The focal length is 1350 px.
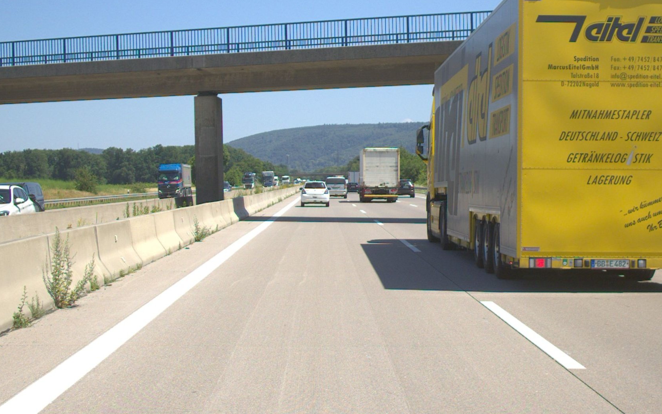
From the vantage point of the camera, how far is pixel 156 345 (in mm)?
12412

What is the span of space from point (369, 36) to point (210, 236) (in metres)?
17.9

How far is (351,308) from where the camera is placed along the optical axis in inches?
627

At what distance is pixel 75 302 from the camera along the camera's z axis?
15815 mm

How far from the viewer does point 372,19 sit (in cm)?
4923

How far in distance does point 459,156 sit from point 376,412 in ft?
64.3

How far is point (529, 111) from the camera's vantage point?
1779 cm

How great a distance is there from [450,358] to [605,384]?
1679 mm

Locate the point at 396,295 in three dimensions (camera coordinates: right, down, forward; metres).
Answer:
(0.86, 1.15, 17.64)

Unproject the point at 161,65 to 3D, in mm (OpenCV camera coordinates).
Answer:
(-6540, -5410, 52060)

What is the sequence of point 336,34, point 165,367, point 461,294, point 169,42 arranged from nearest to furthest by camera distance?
point 165,367 → point 461,294 → point 169,42 → point 336,34

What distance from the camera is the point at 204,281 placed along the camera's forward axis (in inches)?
774

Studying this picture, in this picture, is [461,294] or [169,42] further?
[169,42]

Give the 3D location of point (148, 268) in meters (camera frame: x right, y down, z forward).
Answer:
(-3.02, 1.00, 22.36)

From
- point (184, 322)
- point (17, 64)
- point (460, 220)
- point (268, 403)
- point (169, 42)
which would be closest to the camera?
point (268, 403)

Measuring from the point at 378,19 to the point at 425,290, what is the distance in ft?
104

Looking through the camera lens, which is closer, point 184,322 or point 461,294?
point 184,322

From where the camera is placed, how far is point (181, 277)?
20.6 m

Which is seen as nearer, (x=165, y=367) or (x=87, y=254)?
(x=165, y=367)

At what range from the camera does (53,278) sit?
1587 cm

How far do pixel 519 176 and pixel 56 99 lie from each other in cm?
4252

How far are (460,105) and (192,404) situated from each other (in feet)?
63.9

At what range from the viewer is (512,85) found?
19.5 meters
